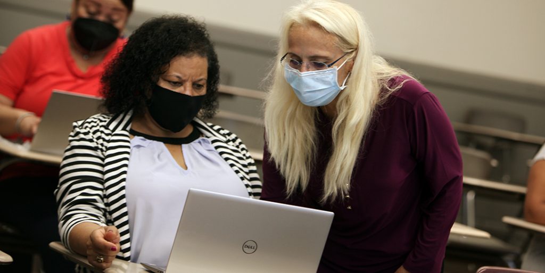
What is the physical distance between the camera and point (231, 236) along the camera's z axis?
301 cm

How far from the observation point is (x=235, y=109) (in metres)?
10.3

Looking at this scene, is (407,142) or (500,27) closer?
(407,142)

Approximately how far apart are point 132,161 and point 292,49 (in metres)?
0.66

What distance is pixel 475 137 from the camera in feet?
33.9

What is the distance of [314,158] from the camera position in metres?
3.68

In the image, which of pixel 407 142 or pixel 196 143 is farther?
pixel 196 143

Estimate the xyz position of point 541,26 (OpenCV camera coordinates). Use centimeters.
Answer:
(211, -86, 1005)

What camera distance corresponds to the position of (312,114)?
3730 mm

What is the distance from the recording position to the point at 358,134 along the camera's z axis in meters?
3.46

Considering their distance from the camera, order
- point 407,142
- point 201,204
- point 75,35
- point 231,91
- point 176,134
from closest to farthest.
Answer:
point 201,204 → point 407,142 → point 176,134 → point 75,35 → point 231,91

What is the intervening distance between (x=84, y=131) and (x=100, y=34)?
183cm

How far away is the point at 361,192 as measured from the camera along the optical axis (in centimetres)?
352

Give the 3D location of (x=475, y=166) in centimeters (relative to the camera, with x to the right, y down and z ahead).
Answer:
(115, 17, 725)

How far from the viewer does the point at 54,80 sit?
5555mm

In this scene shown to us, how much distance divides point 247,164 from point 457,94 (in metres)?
6.27

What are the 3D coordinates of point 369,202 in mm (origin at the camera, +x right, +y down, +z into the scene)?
(265, 181, 3512)

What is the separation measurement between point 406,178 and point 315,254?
46 cm

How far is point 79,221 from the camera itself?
133 inches

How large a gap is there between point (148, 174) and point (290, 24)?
640 mm

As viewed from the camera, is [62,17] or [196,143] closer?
[196,143]

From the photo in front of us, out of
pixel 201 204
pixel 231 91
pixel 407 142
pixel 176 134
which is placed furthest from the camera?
pixel 231 91

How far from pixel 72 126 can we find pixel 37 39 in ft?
3.38
